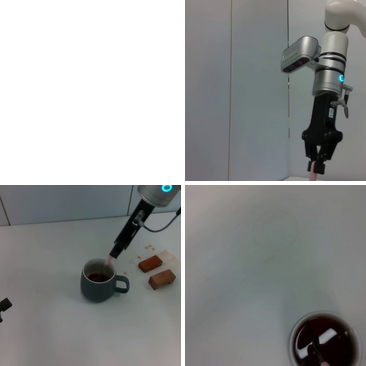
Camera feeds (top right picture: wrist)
Pick the farther one: the surface at [270, 119] or the surface at [222, 166].
=> The surface at [270, 119]
How far back from the lens is the surface at [284, 77] in cm?
=> 104.6 cm
In terms of distance to the camera, which is greater: the surface at [212, 153] or the surface at [256, 108]?
=> The surface at [256, 108]
What's the as-the-crow-flies distance from the surface at [270, 119] to the surface at [345, 170] in cm?
=> 35.4 cm
